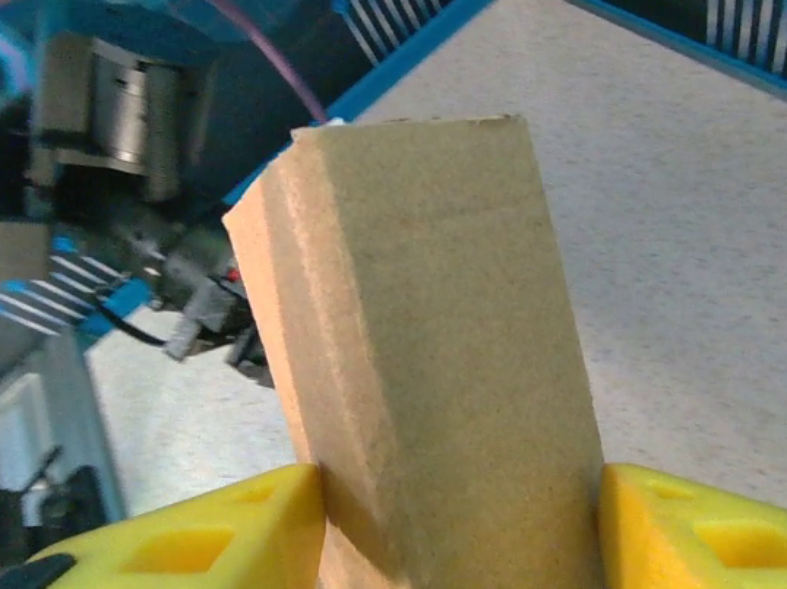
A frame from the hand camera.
Measured at the fingertips, my distance to the brown cardboard @ column 395, row 244 is 1.7 inches.
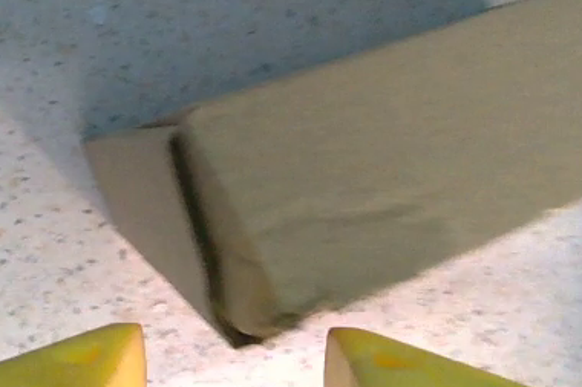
Measured at the fingertips, my distance to the cardboard @ column 293, row 195 is 1.1 inches.
